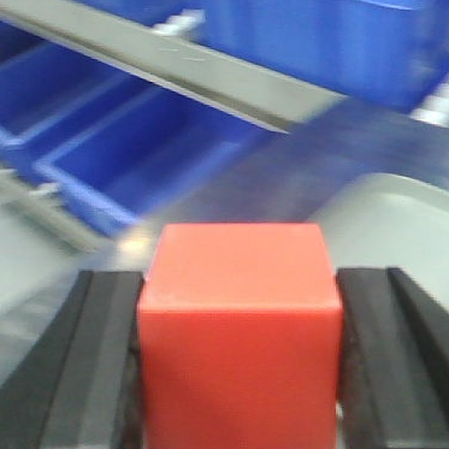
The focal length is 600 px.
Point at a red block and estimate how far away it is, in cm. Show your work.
Pixel: (242, 307)
Endpoints: (141, 340), (340, 340)
Size in the image = 340 - 141 = 199 px
Actual size ≈ 3.3 cm
Distance = focal length × actual size / size in the image = 600 × 3.3 / 199 = 9.9 cm
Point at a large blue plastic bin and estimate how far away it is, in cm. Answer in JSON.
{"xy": [164, 143], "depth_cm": 149.5}
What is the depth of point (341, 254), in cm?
44.1
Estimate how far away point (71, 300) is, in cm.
10.3
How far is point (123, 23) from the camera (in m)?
0.942
